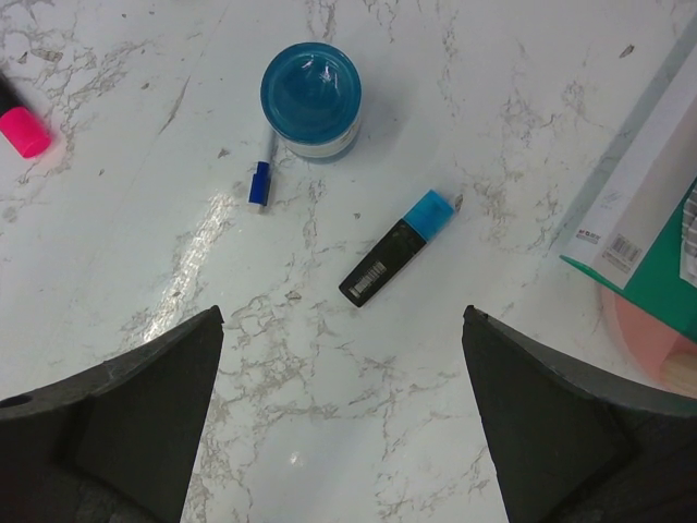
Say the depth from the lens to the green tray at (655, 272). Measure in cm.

29.8 cm

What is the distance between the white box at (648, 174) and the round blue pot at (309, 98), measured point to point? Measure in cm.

23.4 cm

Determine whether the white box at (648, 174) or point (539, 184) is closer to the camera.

the white box at (648, 174)

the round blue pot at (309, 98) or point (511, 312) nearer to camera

the round blue pot at (309, 98)

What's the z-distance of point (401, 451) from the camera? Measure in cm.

34.4 cm

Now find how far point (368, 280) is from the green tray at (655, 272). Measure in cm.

20.4 cm

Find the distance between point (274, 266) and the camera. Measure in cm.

34.3 cm

